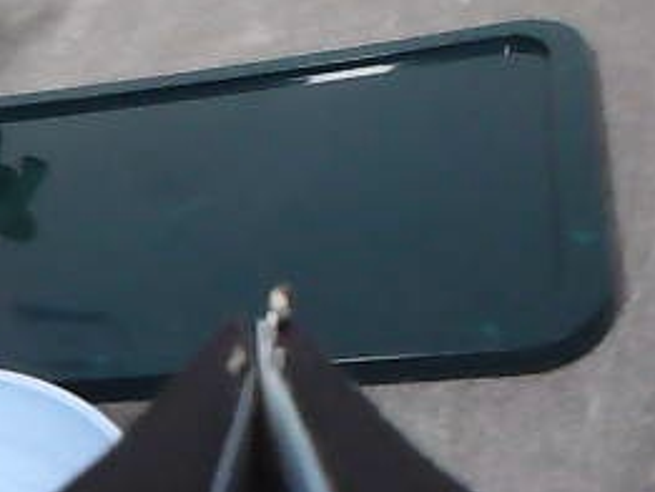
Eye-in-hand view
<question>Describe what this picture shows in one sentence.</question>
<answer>A dark gripper reaches over a shiny, dark teal tray with rounded corners on a grey surface, with part of a pale blue rounded object at the lower left.</answer>
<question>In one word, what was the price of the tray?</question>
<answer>Unknown; the photo can't show what it cost.</answer>
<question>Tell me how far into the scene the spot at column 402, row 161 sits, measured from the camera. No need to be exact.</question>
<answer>36 centimetres or so.</answer>
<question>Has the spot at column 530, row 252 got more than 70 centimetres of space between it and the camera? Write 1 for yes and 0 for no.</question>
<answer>0</answer>
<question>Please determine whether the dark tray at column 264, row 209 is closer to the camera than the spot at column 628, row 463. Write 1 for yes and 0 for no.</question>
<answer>0</answer>
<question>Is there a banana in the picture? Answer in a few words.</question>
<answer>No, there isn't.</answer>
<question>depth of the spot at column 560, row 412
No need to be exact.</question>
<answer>28 centimetres or so.</answer>
